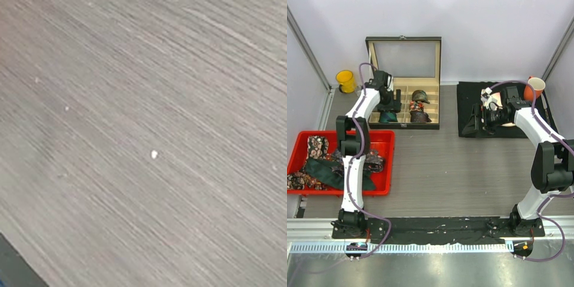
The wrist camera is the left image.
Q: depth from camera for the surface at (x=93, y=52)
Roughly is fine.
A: 0.35 meters
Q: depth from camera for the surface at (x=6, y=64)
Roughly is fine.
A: 0.42 meters
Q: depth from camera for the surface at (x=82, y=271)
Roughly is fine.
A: 0.44 meters
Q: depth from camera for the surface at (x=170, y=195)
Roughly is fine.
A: 0.34 meters
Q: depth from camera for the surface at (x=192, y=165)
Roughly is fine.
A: 0.32 meters
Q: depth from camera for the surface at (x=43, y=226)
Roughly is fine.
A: 0.46 meters
